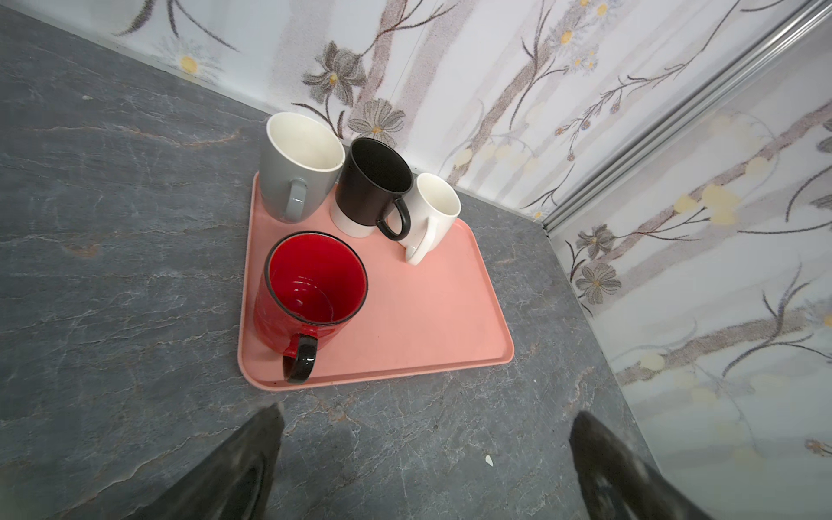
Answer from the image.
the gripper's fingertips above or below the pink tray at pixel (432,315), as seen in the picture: below
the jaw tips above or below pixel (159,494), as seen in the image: above
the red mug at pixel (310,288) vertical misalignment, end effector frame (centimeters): 8.7 down
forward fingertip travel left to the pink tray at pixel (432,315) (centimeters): 27.8
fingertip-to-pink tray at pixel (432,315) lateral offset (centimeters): 1.4 right
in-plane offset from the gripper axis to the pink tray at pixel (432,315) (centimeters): 1.4 right; 17.1 down
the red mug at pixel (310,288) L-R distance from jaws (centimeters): 12.5 left
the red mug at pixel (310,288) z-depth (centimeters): 32.4
